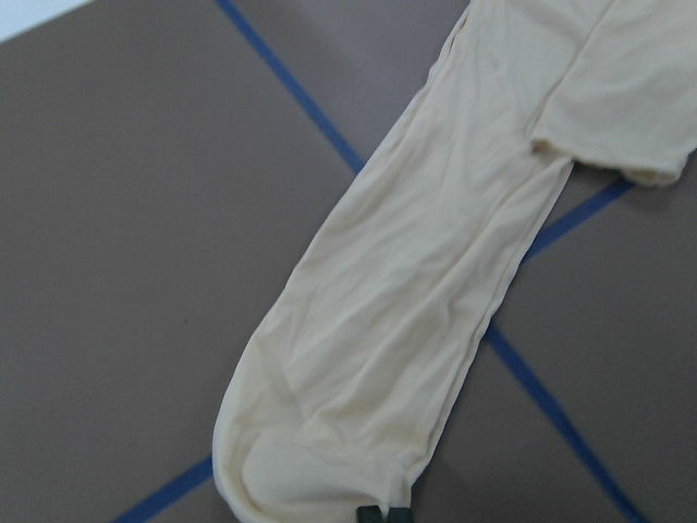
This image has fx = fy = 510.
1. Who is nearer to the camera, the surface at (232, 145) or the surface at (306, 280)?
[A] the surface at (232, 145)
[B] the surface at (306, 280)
B
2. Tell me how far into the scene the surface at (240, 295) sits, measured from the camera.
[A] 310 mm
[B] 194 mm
A
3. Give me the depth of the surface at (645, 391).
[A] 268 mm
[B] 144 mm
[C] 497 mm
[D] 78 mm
A
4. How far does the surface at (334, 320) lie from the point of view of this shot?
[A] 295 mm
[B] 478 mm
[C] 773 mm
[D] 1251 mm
A
